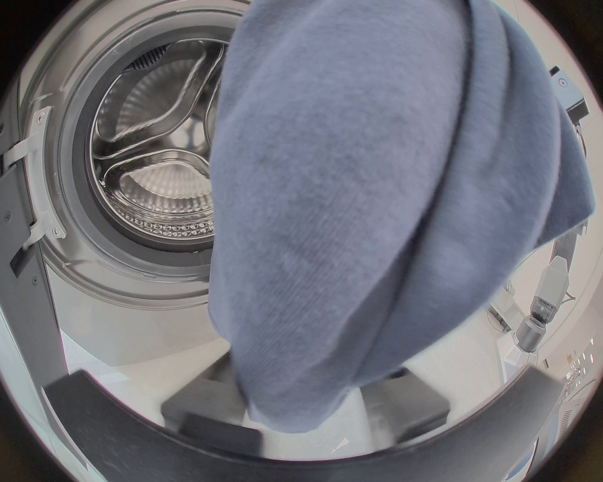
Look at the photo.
Question: From this vantage point, how far off is the spot at x=172, y=189, in centimetres?
Answer: 34.7

Question: If you stretched a string from the steel drum at x=157, y=170 straight to the spot at x=209, y=333, how long would it be, in centimetres?
Answer: 42.1

Question: Say which is more distant from the camera: the spot at x=157, y=265 or the steel drum at x=157, y=170.
Answer: steel drum at x=157, y=170

